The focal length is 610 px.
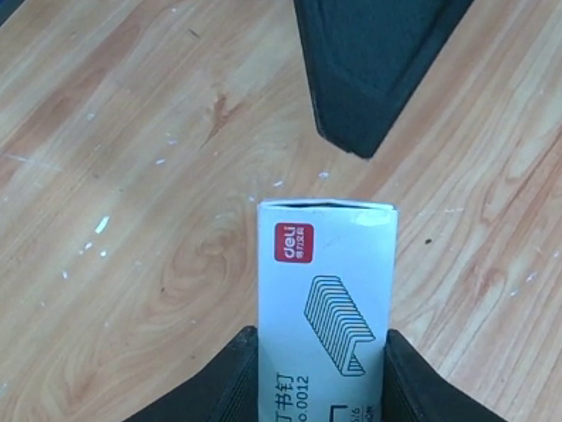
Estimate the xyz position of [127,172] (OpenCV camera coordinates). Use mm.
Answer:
(-69, -17, 283)

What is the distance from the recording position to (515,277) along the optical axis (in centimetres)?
26.3

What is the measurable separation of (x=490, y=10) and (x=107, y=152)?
0.666ft

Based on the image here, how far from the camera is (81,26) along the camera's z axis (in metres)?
0.312

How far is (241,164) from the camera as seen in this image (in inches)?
11.19

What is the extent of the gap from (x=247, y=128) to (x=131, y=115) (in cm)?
5.4

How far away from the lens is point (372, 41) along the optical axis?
0.123 meters

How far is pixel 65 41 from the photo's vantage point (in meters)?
0.309

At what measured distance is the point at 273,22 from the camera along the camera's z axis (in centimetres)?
31.3

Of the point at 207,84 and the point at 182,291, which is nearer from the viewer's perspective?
the point at 182,291

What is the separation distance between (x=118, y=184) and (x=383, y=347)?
0.599 ft

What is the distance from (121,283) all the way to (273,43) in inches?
5.39

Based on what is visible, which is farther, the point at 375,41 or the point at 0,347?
the point at 0,347

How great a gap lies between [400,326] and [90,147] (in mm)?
161

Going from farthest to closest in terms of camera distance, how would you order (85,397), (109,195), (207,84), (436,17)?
(207,84), (109,195), (85,397), (436,17)

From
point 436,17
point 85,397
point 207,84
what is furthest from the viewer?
point 207,84

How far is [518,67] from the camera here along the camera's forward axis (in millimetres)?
303

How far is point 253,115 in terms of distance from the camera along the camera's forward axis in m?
0.293

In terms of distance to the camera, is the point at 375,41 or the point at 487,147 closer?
the point at 375,41

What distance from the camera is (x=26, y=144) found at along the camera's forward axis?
0.288 meters

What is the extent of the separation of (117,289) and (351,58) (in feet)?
0.570

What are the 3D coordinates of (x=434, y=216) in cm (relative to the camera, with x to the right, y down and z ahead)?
(7.0, 0.3, 27.4)

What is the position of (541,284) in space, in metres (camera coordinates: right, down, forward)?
(0.115, 0.032, 0.261)
